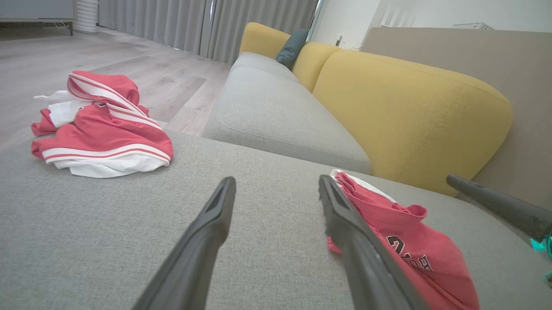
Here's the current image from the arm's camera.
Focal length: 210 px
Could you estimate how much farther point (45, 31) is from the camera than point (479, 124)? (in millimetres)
1393

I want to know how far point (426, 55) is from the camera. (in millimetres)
1052

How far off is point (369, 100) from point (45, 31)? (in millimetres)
3154

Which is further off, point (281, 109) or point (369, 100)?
point (369, 100)

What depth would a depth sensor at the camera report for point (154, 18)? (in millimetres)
3020

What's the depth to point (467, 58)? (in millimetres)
836

